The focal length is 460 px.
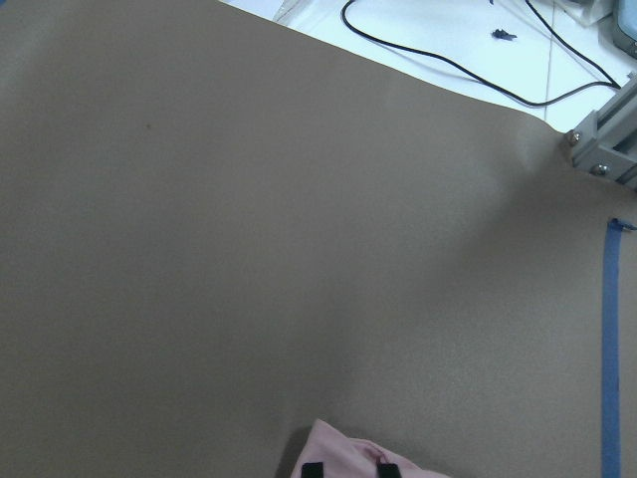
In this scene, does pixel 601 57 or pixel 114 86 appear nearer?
pixel 114 86

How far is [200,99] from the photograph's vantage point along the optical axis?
273 millimetres

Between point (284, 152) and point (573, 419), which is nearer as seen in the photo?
point (573, 419)

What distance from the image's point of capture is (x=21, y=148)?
23.7 centimetres

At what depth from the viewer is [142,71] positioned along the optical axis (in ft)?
0.90

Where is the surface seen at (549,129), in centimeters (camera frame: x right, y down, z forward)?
(15.8, -7.6, 31.6)

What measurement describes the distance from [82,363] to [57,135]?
0.407 ft

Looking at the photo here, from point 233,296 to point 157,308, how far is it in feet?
0.11

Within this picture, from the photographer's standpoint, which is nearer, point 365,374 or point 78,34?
point 365,374

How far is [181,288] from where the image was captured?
21.9 cm

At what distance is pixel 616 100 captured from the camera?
27.2 cm

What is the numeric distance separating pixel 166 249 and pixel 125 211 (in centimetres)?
3.0

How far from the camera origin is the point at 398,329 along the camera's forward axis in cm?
23.0

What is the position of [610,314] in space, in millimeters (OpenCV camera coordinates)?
(162, 40, 257)

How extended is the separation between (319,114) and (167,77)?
3.68 inches

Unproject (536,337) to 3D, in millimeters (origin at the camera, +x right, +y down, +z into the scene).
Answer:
(114, 50, 242)

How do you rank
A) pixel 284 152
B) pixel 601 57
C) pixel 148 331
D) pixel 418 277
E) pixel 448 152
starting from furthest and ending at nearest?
pixel 601 57 > pixel 448 152 > pixel 284 152 > pixel 418 277 > pixel 148 331

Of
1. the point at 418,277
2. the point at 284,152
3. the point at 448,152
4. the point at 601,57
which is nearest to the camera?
the point at 418,277

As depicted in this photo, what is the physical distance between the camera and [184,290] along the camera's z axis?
219mm

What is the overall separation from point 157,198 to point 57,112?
3.06 inches

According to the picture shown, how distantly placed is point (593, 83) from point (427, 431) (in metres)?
0.48

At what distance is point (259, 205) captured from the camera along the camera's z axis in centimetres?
24.7

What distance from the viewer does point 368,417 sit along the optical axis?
0.21 metres
